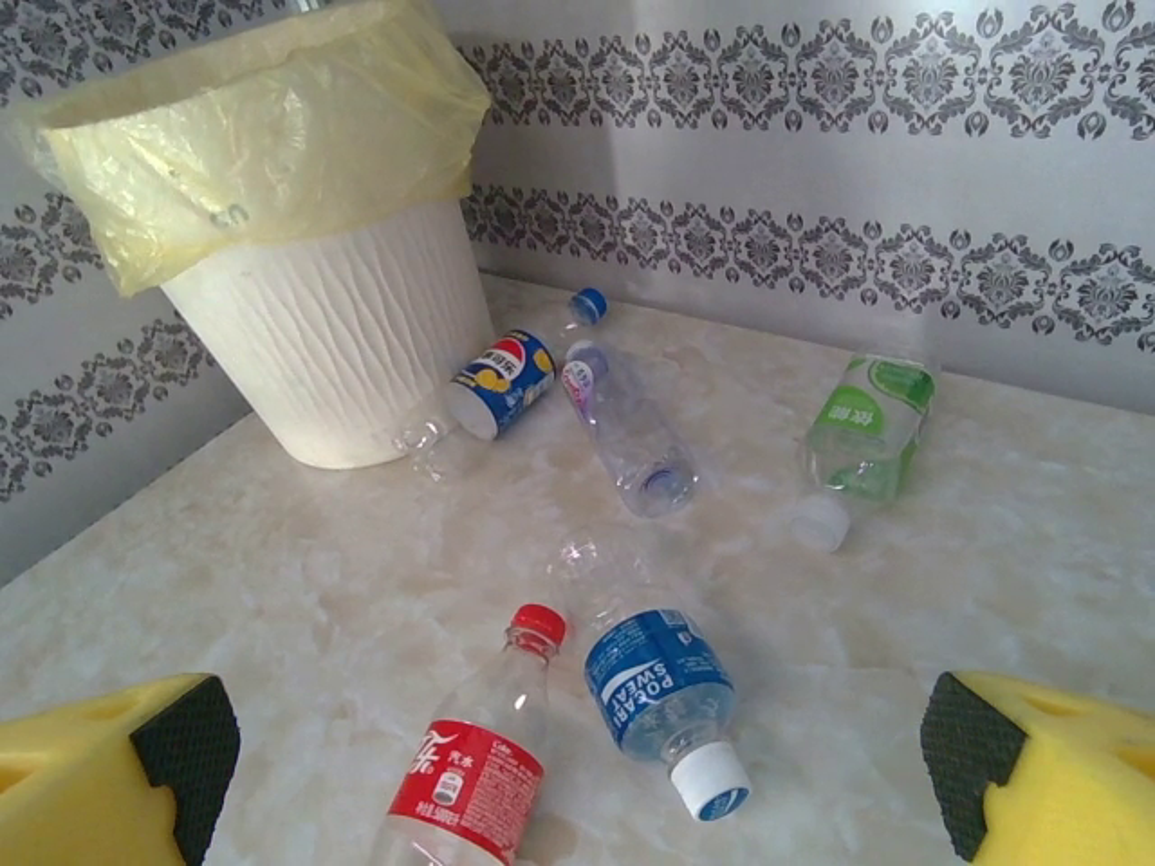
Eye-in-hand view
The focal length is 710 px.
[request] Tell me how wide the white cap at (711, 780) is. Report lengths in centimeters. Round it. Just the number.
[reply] 3
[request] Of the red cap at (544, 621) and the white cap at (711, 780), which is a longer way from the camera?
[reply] red cap
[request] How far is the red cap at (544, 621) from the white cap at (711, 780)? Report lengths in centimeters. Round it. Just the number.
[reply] 12
